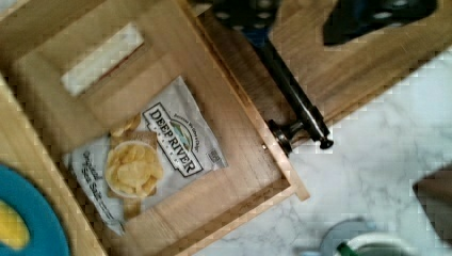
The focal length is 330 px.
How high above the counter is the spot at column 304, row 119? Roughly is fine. Its height is 8cm.
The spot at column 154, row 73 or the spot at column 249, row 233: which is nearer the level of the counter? It's the spot at column 249, row 233.
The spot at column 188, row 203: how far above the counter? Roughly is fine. Its height is 3cm.
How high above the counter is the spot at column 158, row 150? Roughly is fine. It's 7cm up.
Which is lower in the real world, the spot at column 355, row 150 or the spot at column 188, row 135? It's the spot at column 355, row 150.
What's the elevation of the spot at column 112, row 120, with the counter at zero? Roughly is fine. It's 4cm up.
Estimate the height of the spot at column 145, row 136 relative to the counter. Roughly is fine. Its height is 7cm.
